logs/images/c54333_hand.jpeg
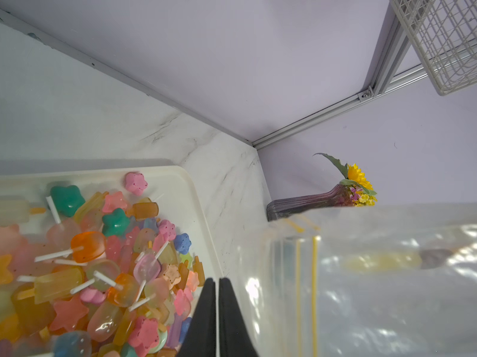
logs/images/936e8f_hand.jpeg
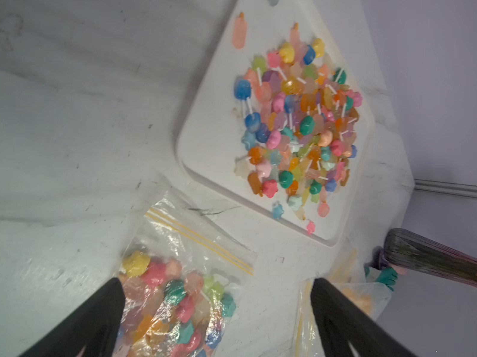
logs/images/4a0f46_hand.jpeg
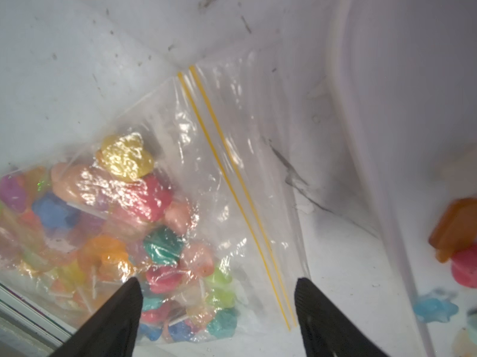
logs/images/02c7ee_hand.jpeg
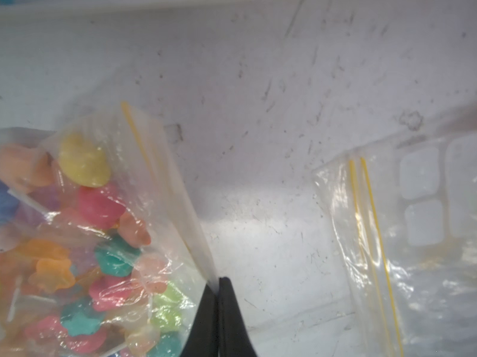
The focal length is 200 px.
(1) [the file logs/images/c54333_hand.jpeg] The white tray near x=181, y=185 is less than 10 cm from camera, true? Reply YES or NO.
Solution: NO
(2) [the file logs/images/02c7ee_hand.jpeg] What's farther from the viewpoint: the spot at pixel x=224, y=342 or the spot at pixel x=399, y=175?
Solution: The spot at pixel x=399, y=175
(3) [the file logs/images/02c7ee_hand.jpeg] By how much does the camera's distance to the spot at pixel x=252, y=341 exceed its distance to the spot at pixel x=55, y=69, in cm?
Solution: About 8.0 cm
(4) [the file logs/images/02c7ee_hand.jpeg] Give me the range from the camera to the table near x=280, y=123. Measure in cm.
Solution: About 10.6 cm
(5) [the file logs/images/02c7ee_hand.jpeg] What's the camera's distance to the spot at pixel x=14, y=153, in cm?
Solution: About 8.8 cm
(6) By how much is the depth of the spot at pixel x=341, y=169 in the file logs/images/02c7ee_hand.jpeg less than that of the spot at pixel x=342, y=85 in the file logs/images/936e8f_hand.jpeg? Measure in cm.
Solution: 22.7 cm
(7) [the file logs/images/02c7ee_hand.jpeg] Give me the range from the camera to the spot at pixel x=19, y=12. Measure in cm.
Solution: About 7.2 cm
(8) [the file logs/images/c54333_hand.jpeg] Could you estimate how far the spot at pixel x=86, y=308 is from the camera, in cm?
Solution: About 13.1 cm
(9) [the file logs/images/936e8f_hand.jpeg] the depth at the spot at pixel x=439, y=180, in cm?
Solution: About 75.4 cm
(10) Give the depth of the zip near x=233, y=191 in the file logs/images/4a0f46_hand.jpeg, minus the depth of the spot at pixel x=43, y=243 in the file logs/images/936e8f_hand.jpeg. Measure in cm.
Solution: -3.7 cm
